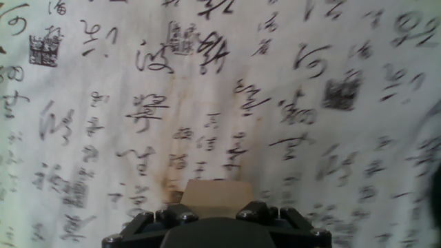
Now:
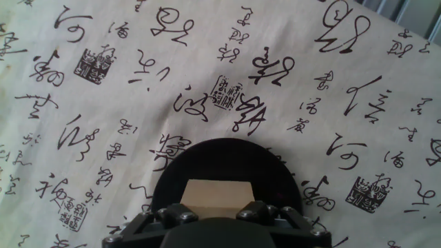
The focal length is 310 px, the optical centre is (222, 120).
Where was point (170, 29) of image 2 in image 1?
[411, 37]
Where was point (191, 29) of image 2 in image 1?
[433, 30]
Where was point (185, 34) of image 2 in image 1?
[428, 37]
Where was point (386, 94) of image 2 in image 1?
out of view
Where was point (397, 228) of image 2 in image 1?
out of view
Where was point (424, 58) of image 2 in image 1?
out of view
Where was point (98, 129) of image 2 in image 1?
[356, 152]
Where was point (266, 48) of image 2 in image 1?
out of view
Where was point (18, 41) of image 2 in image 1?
[261, 92]
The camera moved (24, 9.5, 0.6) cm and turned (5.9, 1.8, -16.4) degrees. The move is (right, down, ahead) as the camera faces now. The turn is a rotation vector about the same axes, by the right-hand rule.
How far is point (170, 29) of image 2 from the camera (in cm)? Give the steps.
Match in image 1: (411, 37)
Lens distortion: small
Corrected for the turn = (411, 37) rotated by (-5.9, -1.8, 16.4) degrees = (406, 124)
Shift in x = 406 - 170 = 236 px
Pixels from centre = 406 - 222 = 184 px
Depth = (focal length * move right - pixels from centre * move ahead) / shift = (310 * 24 - 184 * 0.6) / 236 = (7440 - 110.4) / 236 = 7329.6 / 236 = 31.1 cm
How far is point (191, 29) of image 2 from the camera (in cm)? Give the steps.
Match in image 1: (433, 30)
Lens distortion: small
Corrected for the turn = (433, 30) rotated by (-5.9, -1.8, 16.4) degrees = (428, 124)
Shift in x = 428 - 191 = 237 px
Pixels from centre = 428 - 222 = 206 px
Depth = (focal length * move right - pixels from centre * move ahead) / shift = (310 * 24 - 206 * 0.6) / 237 = (7440 - 123.6) / 237 = 7316.4 / 237 = 30.9 cm
